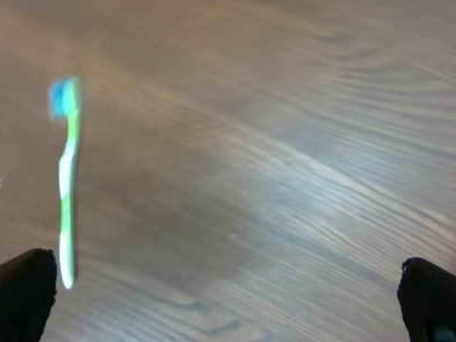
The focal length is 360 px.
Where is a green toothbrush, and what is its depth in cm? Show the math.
Pixel: (65, 96)
Endpoints: (65, 78), (65, 286)
Apparent size = 286 − 78 = 208 px
True size ≈ 19.4 cm
Distance = focal length × true size / apparent size = 360 × 19.4 / 208 = 33.6 cm
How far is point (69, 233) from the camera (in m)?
0.331
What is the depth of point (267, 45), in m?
0.351
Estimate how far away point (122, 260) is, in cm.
32.9
